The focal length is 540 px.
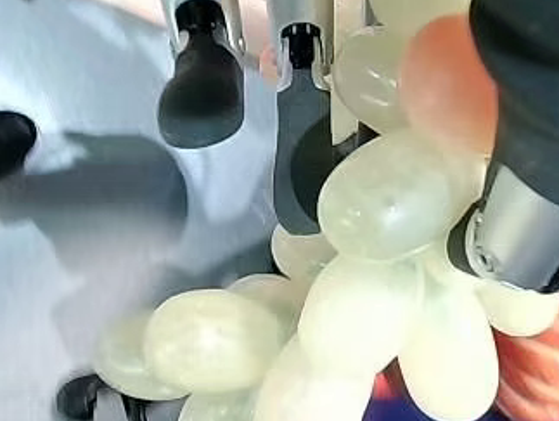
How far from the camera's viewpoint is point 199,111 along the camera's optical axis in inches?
4.91

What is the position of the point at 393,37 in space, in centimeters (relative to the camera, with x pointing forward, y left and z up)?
(11.5, -2.5, 3.8)

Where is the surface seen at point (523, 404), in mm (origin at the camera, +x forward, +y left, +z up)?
(575, -272, -217)

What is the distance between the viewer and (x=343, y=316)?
0.353ft

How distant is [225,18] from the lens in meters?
0.131

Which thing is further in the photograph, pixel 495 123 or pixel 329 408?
pixel 329 408

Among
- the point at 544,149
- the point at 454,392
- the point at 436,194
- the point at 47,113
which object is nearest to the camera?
the point at 544,149

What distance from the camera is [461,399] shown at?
0.400 feet

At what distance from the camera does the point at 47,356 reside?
2.358 feet

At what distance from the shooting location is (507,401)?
59.0 cm

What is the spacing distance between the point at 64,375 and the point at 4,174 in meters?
0.268

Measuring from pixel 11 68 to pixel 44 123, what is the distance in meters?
0.068

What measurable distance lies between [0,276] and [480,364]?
0.682 metres

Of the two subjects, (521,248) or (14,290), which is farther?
(14,290)

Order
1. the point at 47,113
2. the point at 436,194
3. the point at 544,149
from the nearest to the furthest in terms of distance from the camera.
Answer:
1. the point at 544,149
2. the point at 436,194
3. the point at 47,113

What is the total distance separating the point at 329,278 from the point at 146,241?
0.636 m

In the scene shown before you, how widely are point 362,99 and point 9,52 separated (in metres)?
0.633

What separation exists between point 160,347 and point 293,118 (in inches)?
2.39

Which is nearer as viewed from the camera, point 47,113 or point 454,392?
point 454,392

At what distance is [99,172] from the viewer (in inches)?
27.28

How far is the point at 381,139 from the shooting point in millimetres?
103

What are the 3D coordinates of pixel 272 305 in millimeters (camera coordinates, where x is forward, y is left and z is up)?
(129, 1, -23)

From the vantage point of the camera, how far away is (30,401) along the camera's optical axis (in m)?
0.724
